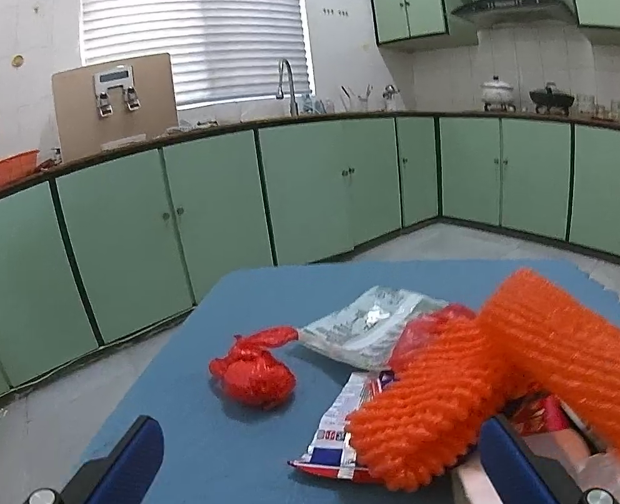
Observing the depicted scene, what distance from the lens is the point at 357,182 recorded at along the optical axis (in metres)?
2.054

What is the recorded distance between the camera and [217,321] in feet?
1.505

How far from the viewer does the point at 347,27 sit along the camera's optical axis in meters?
2.511

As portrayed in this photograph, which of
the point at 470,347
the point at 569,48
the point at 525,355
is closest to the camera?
the point at 525,355

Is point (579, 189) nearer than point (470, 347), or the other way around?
point (470, 347)

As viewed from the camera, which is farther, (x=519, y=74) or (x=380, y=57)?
(x=380, y=57)

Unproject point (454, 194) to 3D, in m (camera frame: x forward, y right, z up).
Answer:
(2.502, 0.984, 0.418)

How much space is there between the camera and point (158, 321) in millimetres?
1492

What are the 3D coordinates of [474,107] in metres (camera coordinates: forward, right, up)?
(2.689, 1.263, 1.186)

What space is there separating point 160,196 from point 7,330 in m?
0.790

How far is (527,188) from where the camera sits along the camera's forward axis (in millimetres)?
2057

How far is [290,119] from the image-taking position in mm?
1739

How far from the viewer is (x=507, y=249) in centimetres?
202.5

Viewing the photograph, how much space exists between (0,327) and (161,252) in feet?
2.365

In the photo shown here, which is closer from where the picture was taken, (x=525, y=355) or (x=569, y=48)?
(x=525, y=355)

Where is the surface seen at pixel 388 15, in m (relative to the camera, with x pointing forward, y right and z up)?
(2.530, 0.570, 1.857)

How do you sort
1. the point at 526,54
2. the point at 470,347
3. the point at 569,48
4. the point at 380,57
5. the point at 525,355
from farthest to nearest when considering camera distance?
the point at 380,57, the point at 526,54, the point at 569,48, the point at 470,347, the point at 525,355

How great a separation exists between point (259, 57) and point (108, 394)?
2.000 meters

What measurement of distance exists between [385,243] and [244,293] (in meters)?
1.854

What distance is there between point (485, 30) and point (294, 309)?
2.975 meters

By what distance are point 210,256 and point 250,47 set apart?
54.05 inches

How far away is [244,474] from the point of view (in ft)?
0.756

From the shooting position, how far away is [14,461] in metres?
0.824
